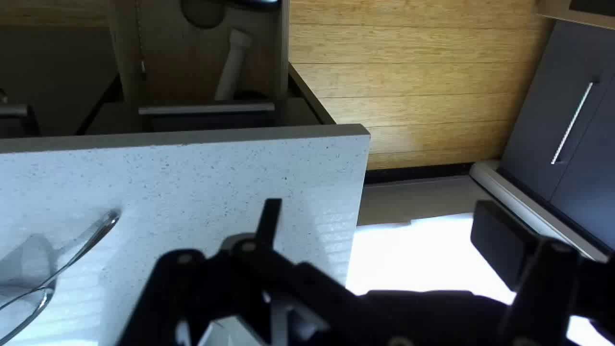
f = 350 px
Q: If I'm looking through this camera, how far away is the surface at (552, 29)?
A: Approximately 58.5 inches.
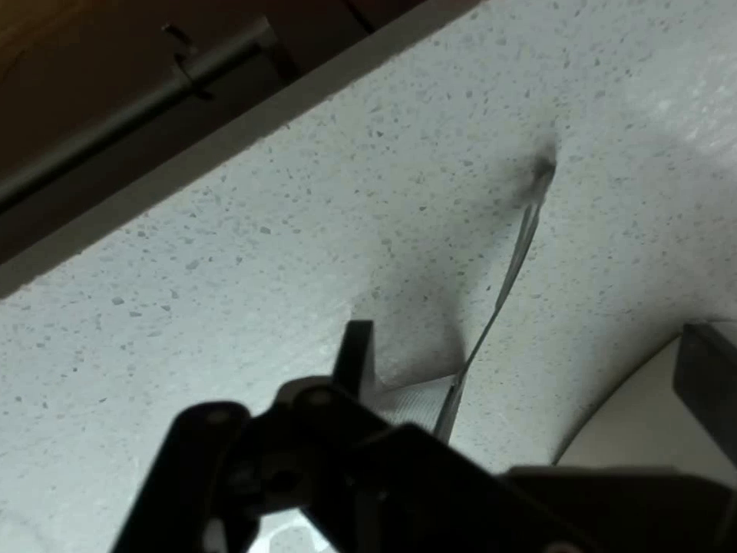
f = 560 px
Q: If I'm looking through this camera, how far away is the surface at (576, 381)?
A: Approximately 15.8 inches.
